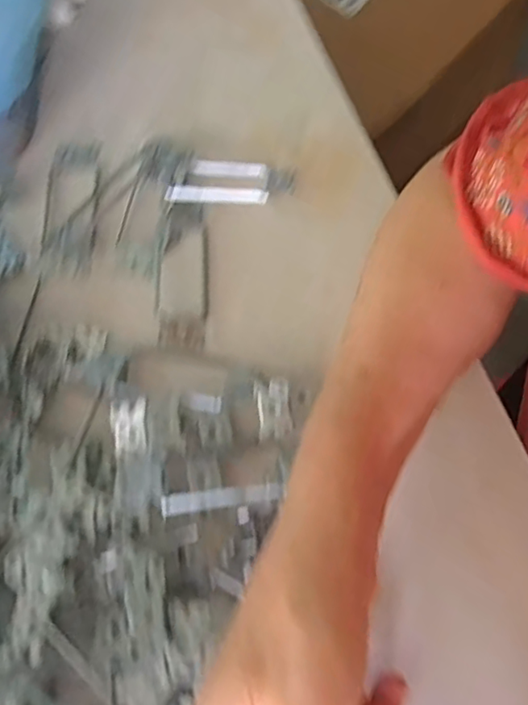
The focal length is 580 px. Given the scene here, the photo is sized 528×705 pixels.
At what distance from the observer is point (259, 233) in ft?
1.35

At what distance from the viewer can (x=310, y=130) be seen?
1.391 feet

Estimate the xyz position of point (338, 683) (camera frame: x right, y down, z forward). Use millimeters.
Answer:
(29, 121, 239)

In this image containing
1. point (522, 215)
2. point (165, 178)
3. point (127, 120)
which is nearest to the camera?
point (522, 215)

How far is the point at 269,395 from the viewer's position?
1.216ft

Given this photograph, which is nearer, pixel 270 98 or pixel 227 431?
pixel 227 431

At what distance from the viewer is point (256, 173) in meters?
0.41

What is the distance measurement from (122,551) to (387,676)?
157 millimetres

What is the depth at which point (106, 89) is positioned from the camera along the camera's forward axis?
1.477 ft

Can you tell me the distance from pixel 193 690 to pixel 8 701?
0.09 m

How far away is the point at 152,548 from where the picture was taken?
1.173 ft

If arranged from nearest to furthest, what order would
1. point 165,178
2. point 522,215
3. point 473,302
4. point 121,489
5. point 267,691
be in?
point 267,691
point 522,215
point 473,302
point 121,489
point 165,178

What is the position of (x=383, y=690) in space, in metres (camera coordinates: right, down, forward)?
(0.052, 0.140, 0.270)

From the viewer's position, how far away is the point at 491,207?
29.7 cm

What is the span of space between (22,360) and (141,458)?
4.17 inches

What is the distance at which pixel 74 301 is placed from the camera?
0.42m

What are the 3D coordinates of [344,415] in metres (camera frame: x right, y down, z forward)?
(0.038, 0.028, 0.278)

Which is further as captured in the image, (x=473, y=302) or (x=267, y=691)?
(x=473, y=302)

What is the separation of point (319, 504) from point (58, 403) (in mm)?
216

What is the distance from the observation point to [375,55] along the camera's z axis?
0.95 meters

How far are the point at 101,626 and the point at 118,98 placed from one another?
36.2cm

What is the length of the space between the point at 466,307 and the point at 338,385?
92 millimetres

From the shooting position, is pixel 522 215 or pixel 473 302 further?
pixel 473 302
